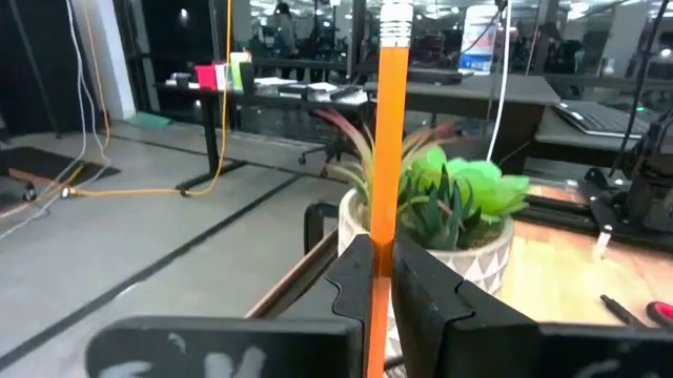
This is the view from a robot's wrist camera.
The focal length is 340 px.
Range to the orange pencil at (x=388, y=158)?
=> 0.1 metres
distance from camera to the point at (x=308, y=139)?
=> 3.6 metres
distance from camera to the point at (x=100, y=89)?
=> 3.7 metres
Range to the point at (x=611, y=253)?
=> 0.4 metres
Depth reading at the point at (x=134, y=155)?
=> 3.3 metres
